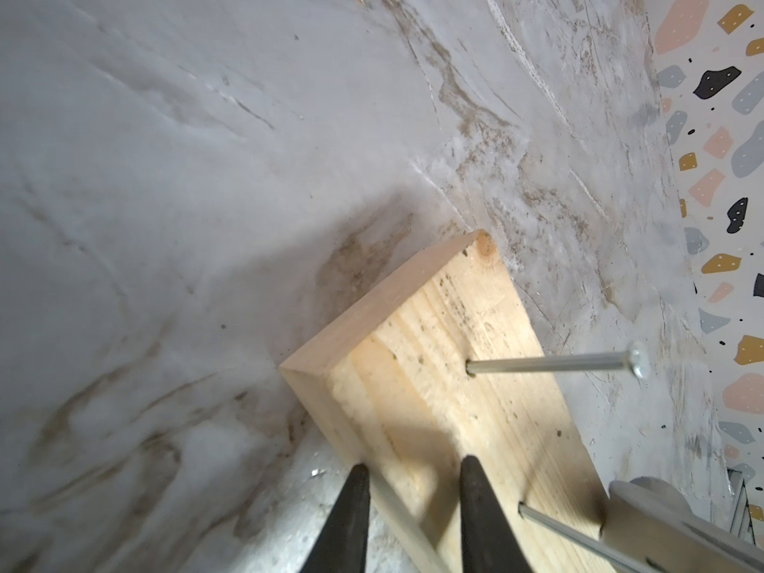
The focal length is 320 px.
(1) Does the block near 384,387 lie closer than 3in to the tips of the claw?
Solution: Yes
